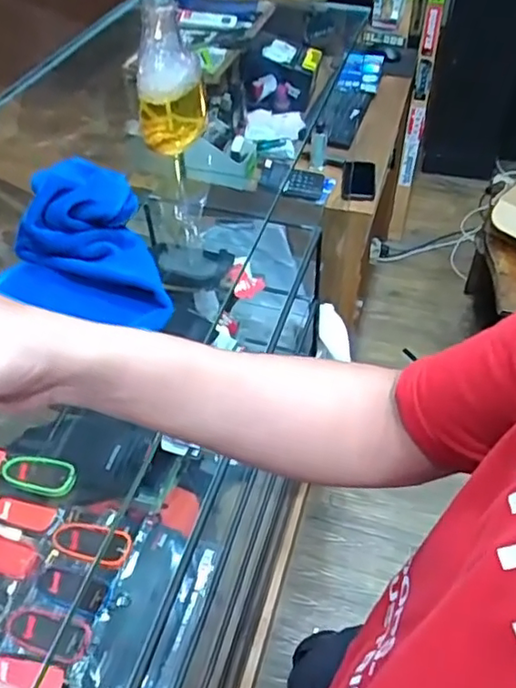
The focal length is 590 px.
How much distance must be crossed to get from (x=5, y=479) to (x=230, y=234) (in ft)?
2.581

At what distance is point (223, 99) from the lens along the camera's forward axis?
1.344 m

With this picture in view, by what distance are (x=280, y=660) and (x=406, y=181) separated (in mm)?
1589

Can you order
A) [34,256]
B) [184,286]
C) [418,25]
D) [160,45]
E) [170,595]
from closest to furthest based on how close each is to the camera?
1. [34,256]
2. [160,45]
3. [170,595]
4. [184,286]
5. [418,25]

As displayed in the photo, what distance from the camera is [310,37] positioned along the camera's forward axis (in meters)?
1.676

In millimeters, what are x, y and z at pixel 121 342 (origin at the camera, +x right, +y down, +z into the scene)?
(-76, -1, 338)

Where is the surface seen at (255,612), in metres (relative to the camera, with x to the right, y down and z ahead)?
(-0.004, 0.610, 1.380)

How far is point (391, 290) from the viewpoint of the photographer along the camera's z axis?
7.142ft

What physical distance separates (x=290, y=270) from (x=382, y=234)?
96.7 centimetres

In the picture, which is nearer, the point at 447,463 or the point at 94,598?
the point at 447,463

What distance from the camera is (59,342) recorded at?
1.041 ft

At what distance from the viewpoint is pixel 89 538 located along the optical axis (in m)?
0.664

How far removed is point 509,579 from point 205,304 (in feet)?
2.870

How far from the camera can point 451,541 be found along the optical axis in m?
0.365

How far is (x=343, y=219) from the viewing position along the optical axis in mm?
1401

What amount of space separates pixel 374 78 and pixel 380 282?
78.4 cm

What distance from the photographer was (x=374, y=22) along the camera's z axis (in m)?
1.737

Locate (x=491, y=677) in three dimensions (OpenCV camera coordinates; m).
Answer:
(0.101, 0.144, 0.254)

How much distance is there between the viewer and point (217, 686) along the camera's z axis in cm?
128.3

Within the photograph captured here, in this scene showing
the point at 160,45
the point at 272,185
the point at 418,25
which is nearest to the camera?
the point at 160,45

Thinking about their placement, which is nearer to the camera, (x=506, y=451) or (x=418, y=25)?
(x=506, y=451)

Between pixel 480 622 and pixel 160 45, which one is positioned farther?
pixel 160 45

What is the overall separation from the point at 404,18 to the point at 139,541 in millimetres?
1575
